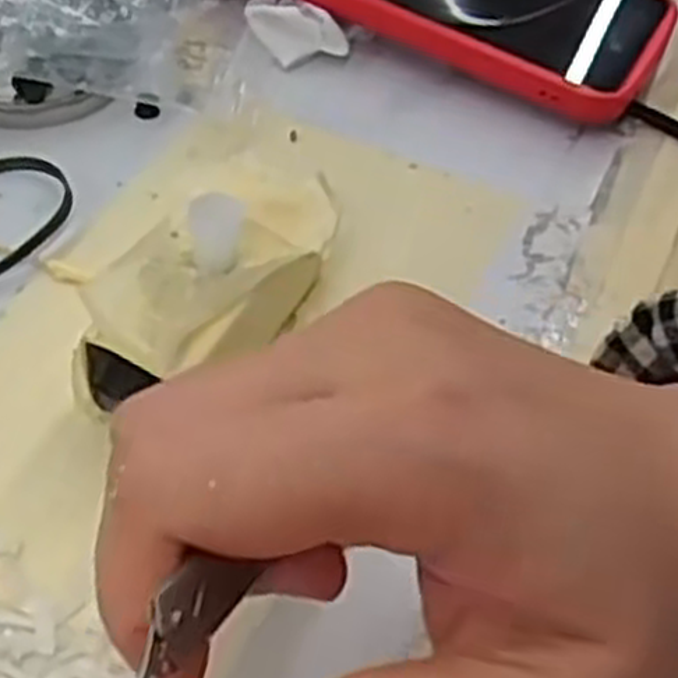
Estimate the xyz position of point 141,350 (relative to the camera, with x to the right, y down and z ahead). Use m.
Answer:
(-0.047, 0.003, 0.257)

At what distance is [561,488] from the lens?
0.171 m

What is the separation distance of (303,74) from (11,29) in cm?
10.4

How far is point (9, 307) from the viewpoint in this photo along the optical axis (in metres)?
0.307

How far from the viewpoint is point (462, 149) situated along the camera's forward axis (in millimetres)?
372

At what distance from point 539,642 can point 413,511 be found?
2.9 cm

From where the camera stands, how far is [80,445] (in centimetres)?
28.1

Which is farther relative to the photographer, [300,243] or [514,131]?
[514,131]

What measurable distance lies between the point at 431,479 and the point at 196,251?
0.433ft

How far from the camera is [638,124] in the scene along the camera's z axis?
38.6 centimetres

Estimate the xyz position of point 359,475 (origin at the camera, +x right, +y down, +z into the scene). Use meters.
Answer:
(0.003, 0.019, 0.162)

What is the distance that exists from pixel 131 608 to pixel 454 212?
215 millimetres

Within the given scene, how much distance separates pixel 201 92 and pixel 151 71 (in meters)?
0.019

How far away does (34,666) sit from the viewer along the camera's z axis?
0.789 ft

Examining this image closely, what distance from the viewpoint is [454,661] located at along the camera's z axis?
170mm

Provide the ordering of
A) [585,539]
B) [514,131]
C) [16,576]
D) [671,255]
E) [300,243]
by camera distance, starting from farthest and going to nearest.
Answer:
1. [514,131]
2. [671,255]
3. [300,243]
4. [16,576]
5. [585,539]

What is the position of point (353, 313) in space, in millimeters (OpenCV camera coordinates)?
(3, -5, 204)

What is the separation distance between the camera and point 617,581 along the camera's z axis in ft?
0.565

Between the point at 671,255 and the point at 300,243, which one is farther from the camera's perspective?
the point at 671,255

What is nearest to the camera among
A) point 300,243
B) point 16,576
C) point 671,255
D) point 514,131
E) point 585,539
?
point 585,539

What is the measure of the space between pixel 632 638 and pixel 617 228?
202 mm

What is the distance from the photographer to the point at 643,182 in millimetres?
368

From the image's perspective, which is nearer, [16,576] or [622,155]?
[16,576]
